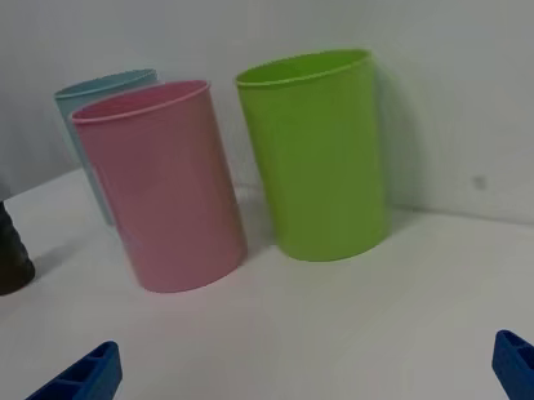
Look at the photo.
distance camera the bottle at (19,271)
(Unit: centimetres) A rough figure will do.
Approximately 69 centimetres.
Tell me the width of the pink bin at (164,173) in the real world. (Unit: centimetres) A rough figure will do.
Approximately 14 centimetres.
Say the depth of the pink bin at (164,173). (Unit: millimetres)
Approximately 545 millimetres.
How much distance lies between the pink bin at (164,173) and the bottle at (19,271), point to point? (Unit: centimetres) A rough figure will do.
Approximately 30 centimetres.
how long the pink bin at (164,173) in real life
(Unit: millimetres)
Approximately 268 millimetres.
